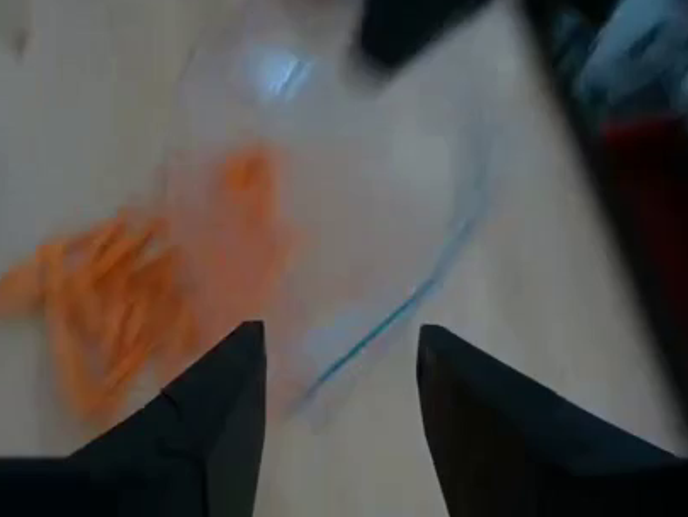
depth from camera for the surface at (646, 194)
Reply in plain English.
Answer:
The scene depth at the surface at (646, 194) is 138.8 centimetres.
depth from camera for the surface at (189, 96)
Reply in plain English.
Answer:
The scene depth at the surface at (189, 96) is 32.1 centimetres.
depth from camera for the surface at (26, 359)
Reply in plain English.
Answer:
The scene depth at the surface at (26, 359) is 22.2 centimetres.
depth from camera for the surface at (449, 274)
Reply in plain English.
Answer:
The scene depth at the surface at (449, 274) is 38.9 centimetres.
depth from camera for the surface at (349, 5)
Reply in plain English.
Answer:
The scene depth at the surface at (349, 5) is 43.7 centimetres.
